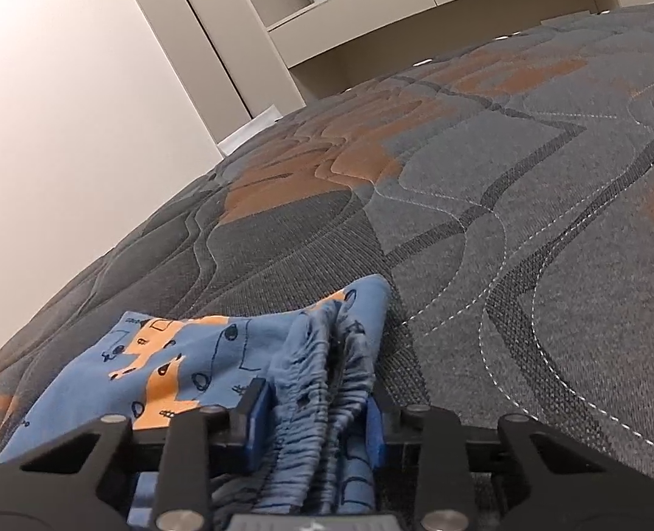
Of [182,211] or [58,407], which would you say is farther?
[182,211]

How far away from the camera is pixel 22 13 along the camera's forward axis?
137.8 centimetres

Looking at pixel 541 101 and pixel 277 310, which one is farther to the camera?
pixel 541 101

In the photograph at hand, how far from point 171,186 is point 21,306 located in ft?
2.937

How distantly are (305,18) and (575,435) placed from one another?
1.916 meters

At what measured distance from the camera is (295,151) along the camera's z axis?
0.750 meters

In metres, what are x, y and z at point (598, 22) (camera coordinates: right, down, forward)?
(0.597, -0.537, 0.756)

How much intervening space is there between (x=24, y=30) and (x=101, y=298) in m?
1.652

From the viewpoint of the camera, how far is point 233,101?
6.693 feet

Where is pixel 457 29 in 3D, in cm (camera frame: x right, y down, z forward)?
(60.8, -109.4, 182.9)

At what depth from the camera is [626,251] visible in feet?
0.607

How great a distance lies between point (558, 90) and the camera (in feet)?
1.462

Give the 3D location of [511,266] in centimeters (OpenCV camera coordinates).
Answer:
(9.6, 0.0, 22.2)

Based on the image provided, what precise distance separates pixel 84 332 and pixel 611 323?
0.490m

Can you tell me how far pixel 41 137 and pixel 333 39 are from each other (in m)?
1.234

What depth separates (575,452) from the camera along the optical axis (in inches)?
2.90

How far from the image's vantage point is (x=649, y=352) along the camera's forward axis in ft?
0.436

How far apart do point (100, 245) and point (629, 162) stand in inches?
69.66

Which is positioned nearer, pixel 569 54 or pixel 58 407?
pixel 58 407

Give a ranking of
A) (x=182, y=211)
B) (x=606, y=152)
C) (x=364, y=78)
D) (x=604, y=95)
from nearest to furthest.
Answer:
(x=606, y=152) < (x=604, y=95) < (x=182, y=211) < (x=364, y=78)

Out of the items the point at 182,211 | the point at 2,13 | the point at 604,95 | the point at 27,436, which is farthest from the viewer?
the point at 2,13

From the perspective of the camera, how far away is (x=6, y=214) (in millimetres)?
1320

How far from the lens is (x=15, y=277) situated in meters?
1.326
